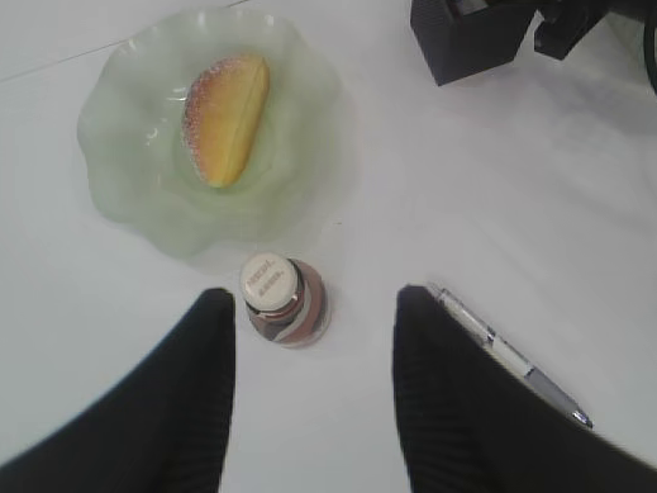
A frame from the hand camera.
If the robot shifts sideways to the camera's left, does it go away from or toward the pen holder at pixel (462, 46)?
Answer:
Away from
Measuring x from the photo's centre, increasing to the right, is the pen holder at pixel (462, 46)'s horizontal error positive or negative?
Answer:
Positive
